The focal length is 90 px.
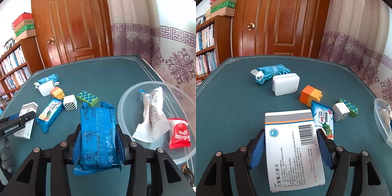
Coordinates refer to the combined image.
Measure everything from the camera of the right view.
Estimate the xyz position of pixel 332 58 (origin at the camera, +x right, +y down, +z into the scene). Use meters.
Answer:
(0.241, -0.255, 0.509)

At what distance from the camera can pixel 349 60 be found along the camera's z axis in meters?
0.511

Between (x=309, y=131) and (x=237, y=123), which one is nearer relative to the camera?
(x=309, y=131)

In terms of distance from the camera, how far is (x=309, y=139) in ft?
0.327

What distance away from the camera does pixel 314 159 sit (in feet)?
0.282

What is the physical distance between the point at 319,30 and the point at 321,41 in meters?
0.113

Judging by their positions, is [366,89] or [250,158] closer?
[250,158]

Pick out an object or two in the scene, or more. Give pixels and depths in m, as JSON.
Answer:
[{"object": "rolled blue cloth", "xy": [270, 73], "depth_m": 0.244}, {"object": "white rounded plastic case", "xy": [286, 86], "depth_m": 0.213}, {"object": "flat white cardboard medicine box", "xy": [293, 148], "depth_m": 0.092}]

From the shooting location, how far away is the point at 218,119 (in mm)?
147

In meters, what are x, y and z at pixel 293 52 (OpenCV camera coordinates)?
(-0.001, -0.431, 0.802)

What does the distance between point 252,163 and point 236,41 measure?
3.156 feet

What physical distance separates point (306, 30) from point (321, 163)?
91.1 centimetres

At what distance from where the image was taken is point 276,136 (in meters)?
0.099

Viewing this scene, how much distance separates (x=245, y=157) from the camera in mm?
61

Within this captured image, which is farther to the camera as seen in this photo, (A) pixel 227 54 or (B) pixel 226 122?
(A) pixel 227 54

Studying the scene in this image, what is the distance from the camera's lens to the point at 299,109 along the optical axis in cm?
20.3

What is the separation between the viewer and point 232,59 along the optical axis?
39.3 centimetres

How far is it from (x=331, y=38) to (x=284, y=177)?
2.263 feet
